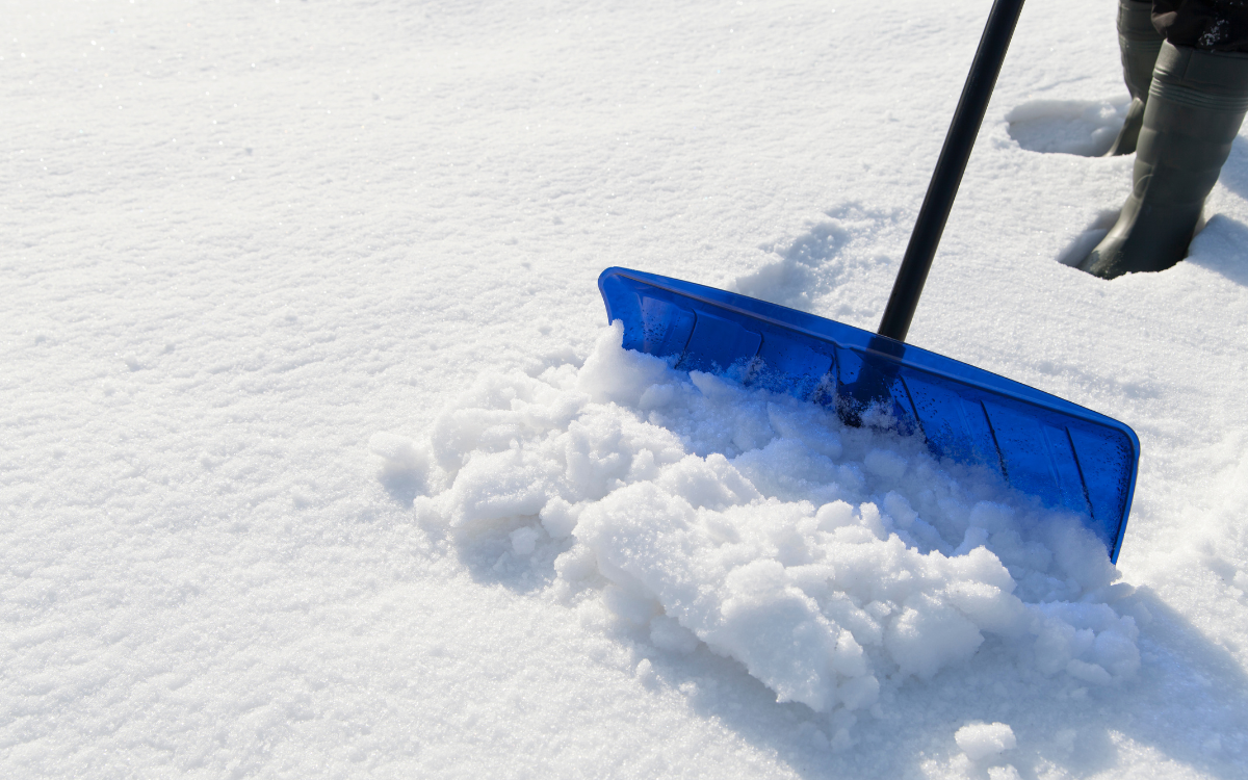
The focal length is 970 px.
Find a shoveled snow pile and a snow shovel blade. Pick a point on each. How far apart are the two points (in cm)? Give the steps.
Shoveled snow pile: pixel (767, 529), depth ≈ 79.3 cm
Snow shovel blade: pixel (898, 381), depth ≈ 89.8 cm
Gap across the image ≈ 18.5 cm
Depth gap = 89.8 - 79.3 = 10.5 cm
Distance = √(gap across the image² + depth gap²) = √(18.5² + 10.5²) = 21.3 cm
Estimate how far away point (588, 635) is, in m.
0.78
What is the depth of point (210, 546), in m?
0.83
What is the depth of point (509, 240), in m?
1.24
